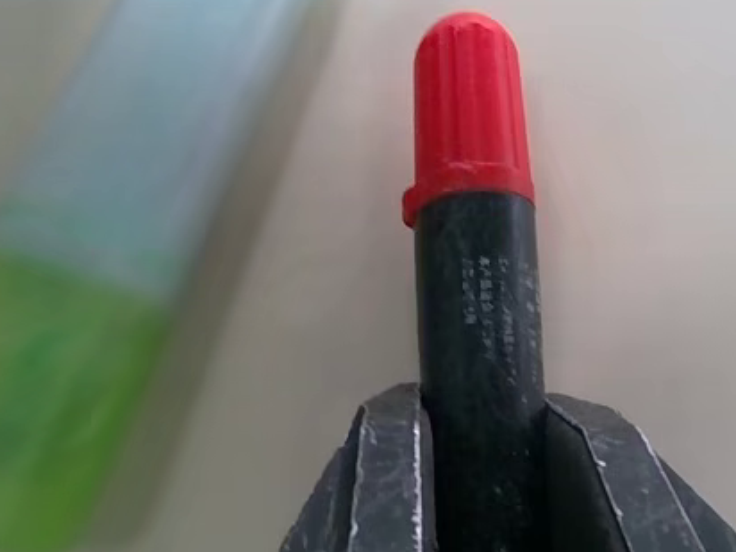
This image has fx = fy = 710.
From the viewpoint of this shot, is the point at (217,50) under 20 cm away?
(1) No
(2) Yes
2
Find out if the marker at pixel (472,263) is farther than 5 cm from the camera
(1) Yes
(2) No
1
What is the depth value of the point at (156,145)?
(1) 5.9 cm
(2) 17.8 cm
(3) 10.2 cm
3
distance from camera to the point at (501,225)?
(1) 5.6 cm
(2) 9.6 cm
2
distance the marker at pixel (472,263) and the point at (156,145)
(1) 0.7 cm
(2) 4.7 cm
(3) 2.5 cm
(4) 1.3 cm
2
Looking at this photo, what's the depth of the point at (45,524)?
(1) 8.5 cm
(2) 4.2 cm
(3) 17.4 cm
1
